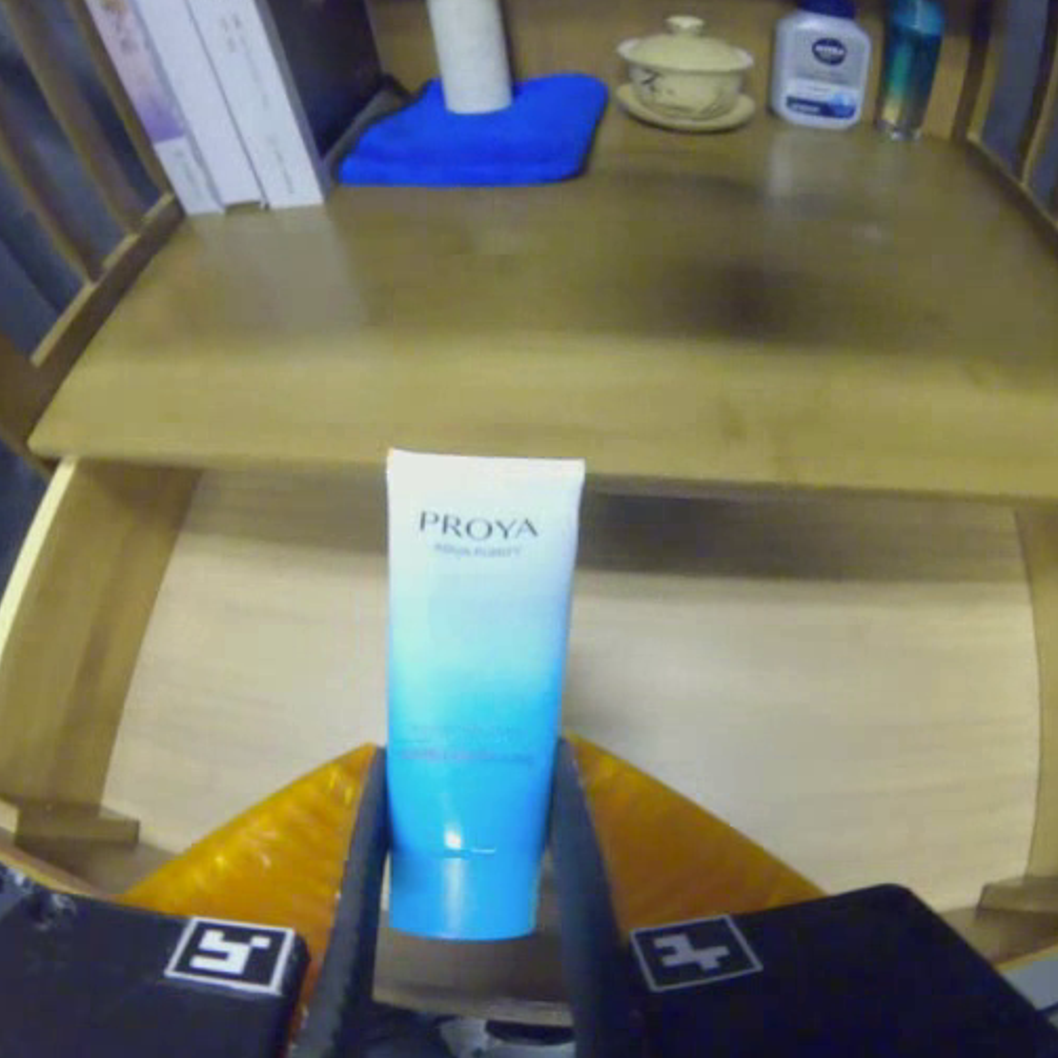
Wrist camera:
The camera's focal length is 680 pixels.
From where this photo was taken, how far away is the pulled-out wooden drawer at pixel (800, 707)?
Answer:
Roughly 27.3 cm.
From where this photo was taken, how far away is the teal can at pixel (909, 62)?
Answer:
Roughly 28.7 cm.
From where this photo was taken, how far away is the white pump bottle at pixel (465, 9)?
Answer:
Roughly 31.3 cm.
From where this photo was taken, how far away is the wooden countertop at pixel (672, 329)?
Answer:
Roughly 25.4 cm.
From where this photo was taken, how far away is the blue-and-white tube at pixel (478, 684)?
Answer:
Roughly 11.8 cm.
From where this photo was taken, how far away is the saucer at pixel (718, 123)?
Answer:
Roughly 33.9 cm.
